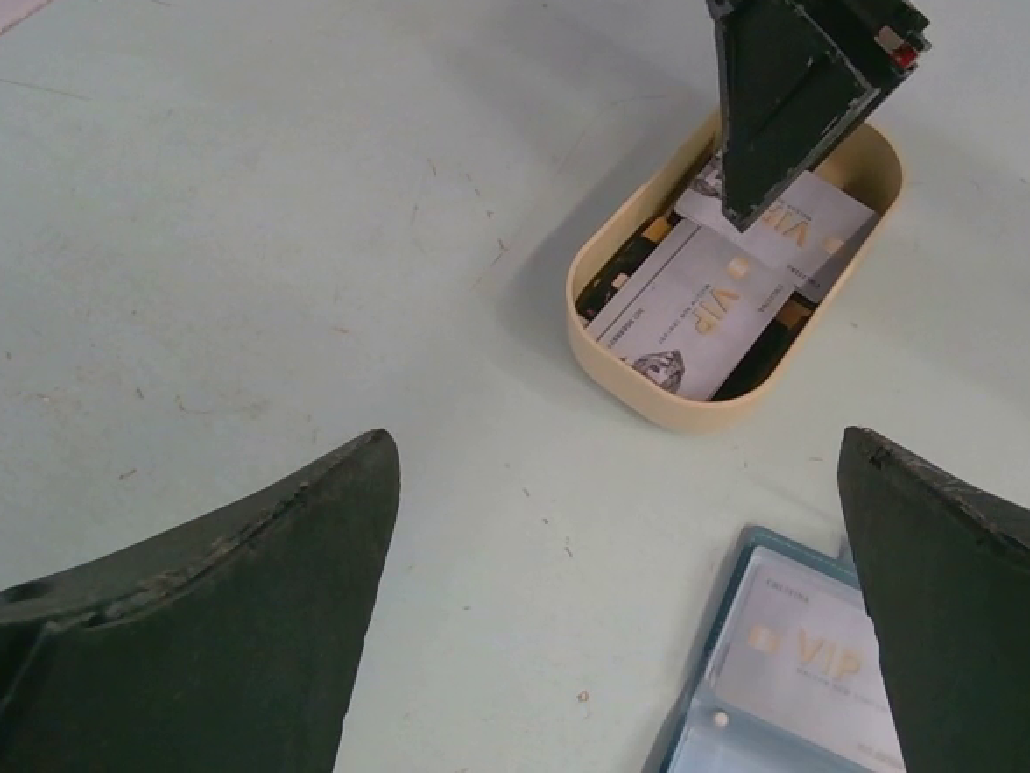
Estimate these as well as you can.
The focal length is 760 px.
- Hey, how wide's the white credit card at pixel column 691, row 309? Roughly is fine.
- approximately 6 cm
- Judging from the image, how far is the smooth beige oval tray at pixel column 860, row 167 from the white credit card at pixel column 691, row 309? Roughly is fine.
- approximately 13 cm
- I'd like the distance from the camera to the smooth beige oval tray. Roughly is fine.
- approximately 39 cm
